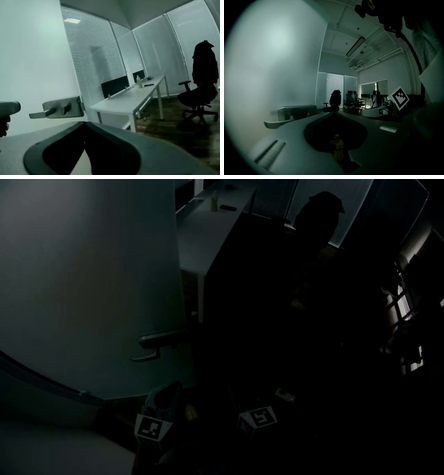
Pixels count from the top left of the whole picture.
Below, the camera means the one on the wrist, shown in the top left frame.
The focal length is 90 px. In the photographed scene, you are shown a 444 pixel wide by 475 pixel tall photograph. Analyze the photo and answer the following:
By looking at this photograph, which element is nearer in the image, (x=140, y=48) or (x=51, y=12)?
(x=51, y=12)

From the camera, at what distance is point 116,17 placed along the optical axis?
206.4 cm

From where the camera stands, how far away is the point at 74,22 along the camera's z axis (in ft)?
3.692

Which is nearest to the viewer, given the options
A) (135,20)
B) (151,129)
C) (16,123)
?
(16,123)

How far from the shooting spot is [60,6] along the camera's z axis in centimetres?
92.6

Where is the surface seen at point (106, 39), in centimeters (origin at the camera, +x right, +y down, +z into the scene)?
(-3.0, -91.1, 166.4)

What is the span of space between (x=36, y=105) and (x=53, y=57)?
548mm

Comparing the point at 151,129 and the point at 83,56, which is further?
the point at 151,129

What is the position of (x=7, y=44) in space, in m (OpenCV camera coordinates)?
(-0.932, -0.382, 0.492)

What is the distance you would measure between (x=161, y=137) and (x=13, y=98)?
1.886 m

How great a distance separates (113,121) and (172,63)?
7.079 ft

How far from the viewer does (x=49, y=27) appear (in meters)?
0.826

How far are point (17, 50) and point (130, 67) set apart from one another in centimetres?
205.4

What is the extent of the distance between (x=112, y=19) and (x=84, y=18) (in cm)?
90.1

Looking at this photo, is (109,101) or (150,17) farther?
(150,17)

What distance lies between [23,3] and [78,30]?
0.841m

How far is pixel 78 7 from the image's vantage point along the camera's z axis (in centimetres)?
116.8

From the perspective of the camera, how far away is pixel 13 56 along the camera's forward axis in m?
0.553

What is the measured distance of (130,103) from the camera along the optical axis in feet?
3.341

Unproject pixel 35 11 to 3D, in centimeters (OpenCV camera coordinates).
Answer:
(-83.7, -89.9, 67.3)

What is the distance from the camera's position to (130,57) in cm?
225.6

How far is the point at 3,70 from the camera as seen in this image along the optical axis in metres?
0.495

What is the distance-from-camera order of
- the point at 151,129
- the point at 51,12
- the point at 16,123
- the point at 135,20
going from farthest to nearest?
the point at 135,20 > the point at 151,129 > the point at 51,12 > the point at 16,123
